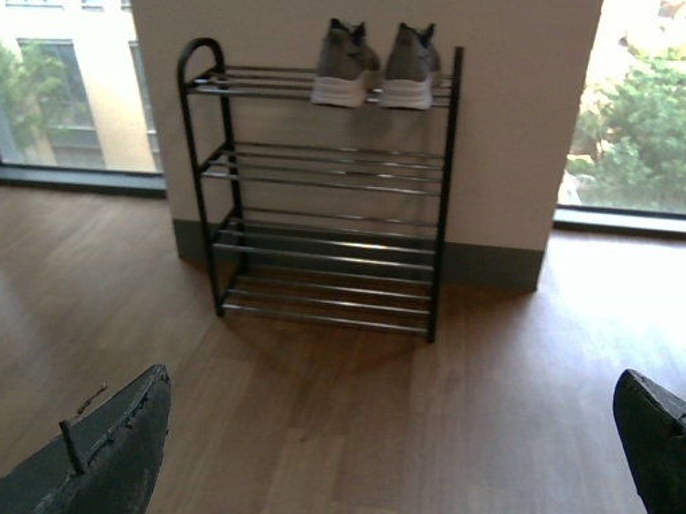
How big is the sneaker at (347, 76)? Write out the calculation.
True size: about 13.3 cm
Edge pixels: (342, 106), (356, 26)
Size in pixels = sqrt((356 - 342)^2 + (106 - 26)^2) = 81 px
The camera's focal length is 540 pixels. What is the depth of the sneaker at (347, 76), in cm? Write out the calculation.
Distance from the camera = focal length * true size / size in pixels = 540 * 13.3 / 81 = 88.7 cm
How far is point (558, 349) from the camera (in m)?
1.062
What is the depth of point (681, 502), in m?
0.082
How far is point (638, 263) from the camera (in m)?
1.326
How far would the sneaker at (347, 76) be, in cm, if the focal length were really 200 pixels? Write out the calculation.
Distance from the camera = focal length * true size / size in pixels = 200 * 13.3 / 81 = 32.8 cm
